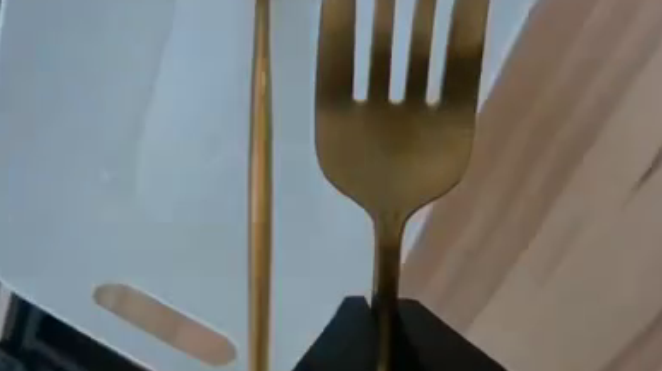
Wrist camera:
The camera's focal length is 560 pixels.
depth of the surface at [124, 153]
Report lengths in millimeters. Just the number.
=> 237
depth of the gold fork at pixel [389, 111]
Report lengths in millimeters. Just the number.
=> 92
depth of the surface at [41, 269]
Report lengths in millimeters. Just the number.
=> 197
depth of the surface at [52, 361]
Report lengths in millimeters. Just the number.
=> 274
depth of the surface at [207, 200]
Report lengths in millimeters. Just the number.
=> 245
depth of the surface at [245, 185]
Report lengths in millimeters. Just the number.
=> 239
